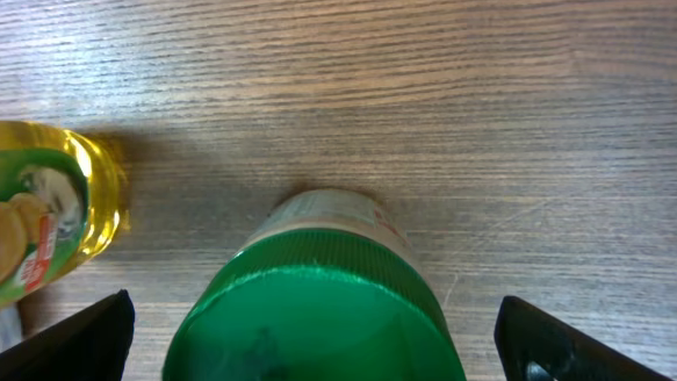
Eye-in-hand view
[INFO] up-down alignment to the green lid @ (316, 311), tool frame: up: 16 millimetres
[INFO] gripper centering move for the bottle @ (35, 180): left: 92 millimetres; up: 19 millimetres
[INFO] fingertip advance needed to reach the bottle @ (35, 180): 39 millimetres
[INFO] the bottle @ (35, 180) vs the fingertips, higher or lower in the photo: higher
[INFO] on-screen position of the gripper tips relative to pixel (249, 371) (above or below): above
